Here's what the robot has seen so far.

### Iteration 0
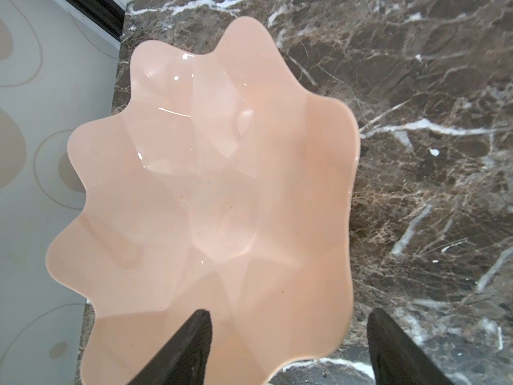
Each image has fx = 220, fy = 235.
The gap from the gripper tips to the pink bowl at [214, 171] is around 16.4 cm.

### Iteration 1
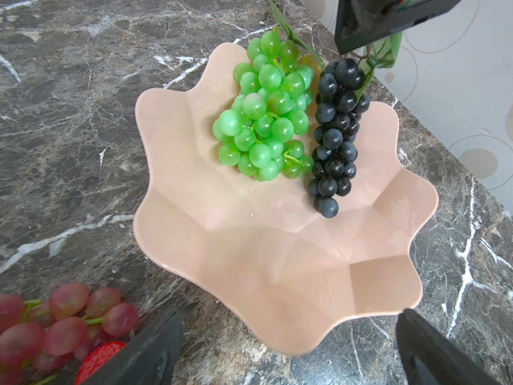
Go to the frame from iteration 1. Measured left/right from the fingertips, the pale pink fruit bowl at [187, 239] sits 6.5 cm left.

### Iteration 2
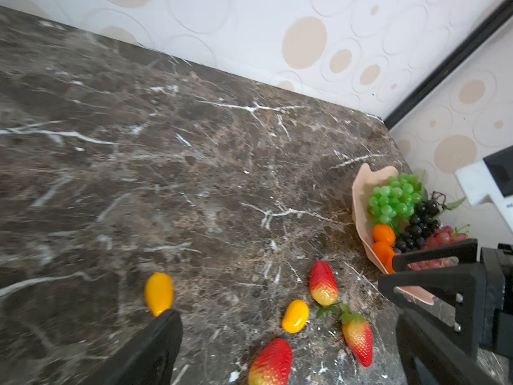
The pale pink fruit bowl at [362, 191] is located 38.7 cm from the end effector's fingertips.

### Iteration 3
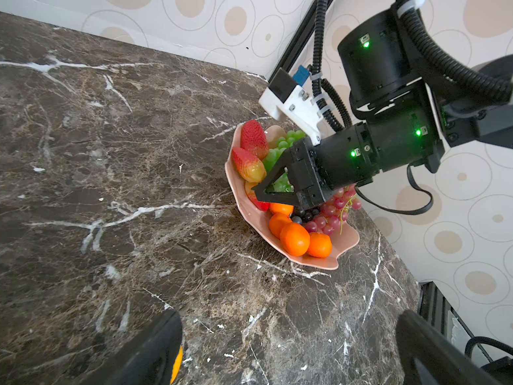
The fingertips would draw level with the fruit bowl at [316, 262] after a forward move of 16.4 cm.

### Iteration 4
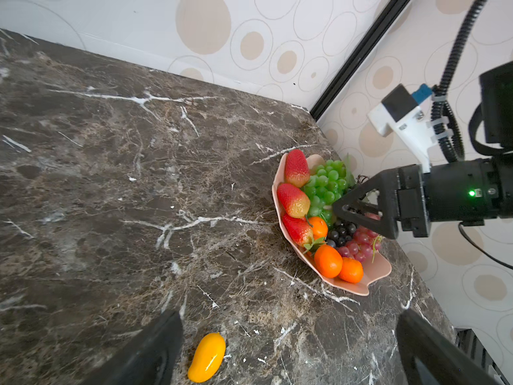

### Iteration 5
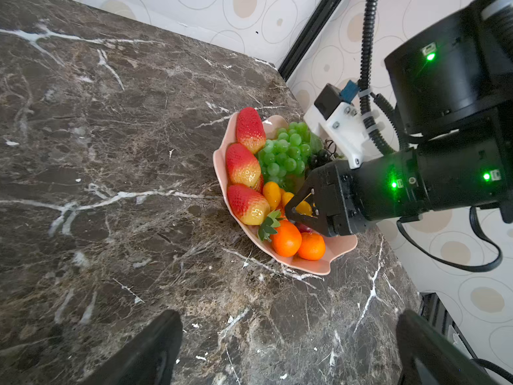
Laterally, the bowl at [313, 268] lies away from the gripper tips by 3.3 cm right.
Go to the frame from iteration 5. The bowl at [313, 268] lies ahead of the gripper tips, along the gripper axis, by 14.2 cm.
